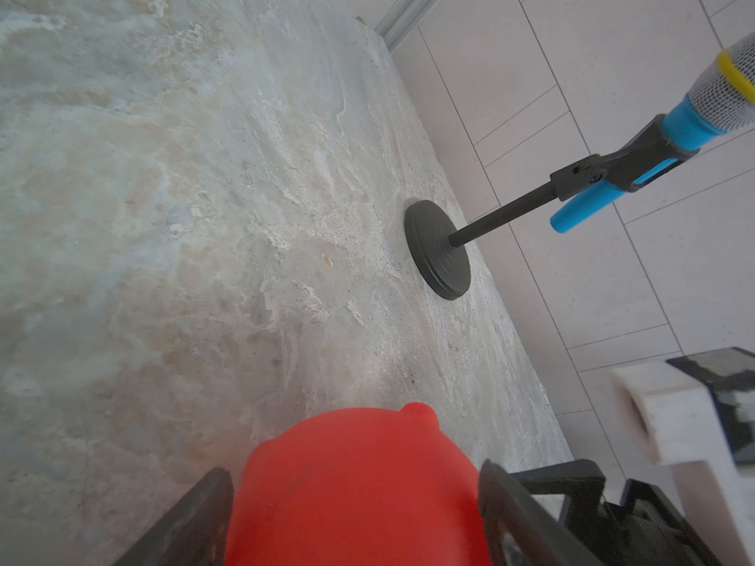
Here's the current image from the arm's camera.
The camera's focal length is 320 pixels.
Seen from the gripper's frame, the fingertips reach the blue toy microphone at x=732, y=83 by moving 229 millimetres right, 109 millimetres up and 165 millimetres forward.
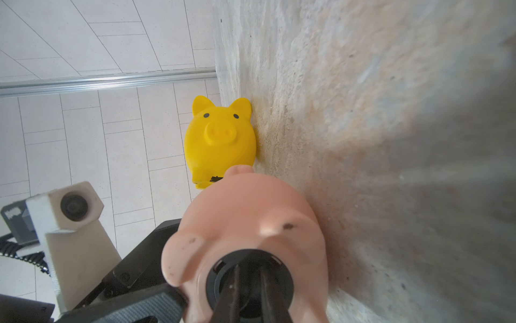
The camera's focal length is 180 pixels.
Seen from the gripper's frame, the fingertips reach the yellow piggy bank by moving 39 millimetres left, 24 millimetres up and 150 millimetres forward.
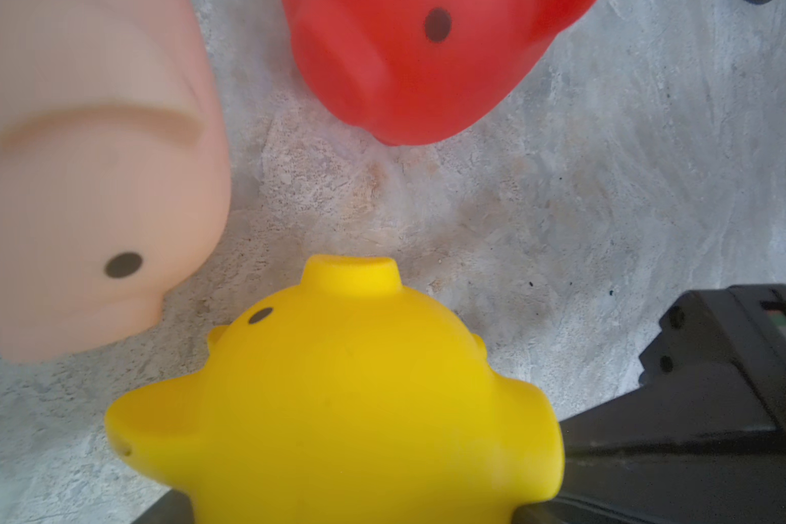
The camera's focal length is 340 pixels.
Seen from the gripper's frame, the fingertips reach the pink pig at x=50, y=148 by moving 51 millimetres left, 84 millimetres up and 1 millimetre forward.
